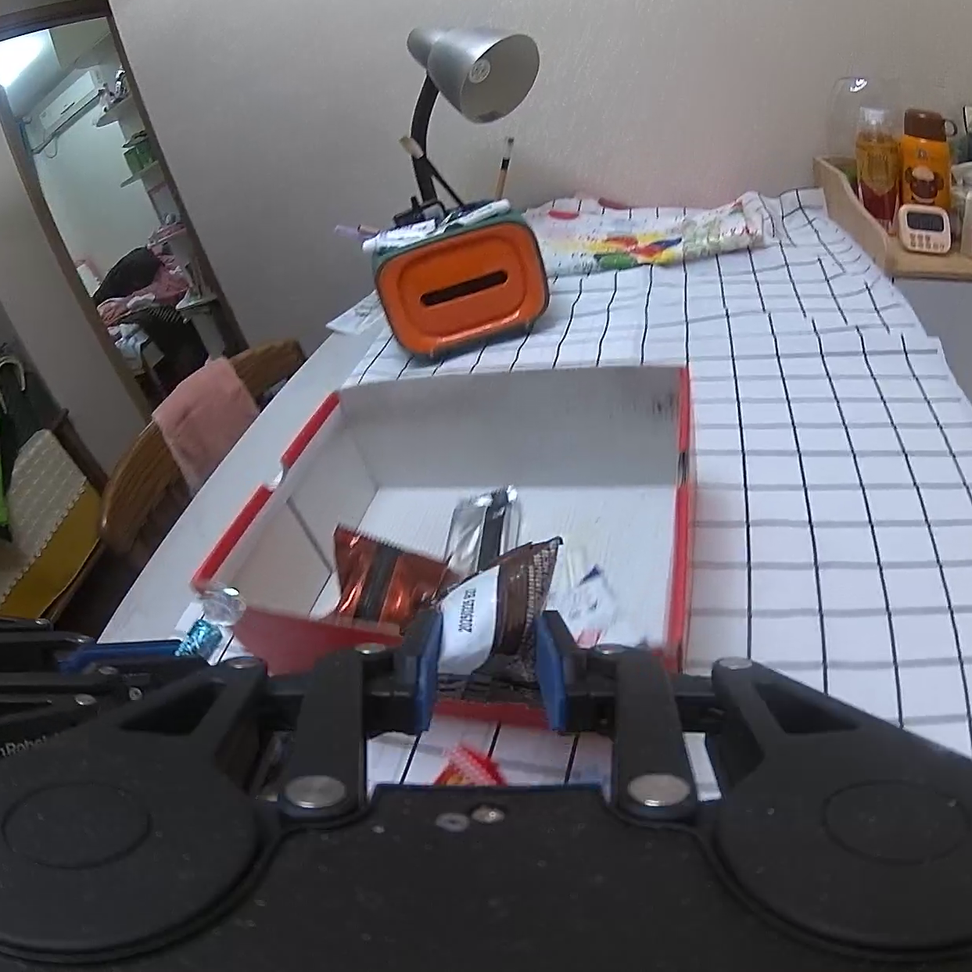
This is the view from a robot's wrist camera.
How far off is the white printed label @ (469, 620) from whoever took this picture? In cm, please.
13.1 cm
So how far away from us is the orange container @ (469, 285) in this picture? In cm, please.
63.3 cm
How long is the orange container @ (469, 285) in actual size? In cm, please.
18.7 cm
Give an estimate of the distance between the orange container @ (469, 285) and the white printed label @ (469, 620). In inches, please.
22.3 in
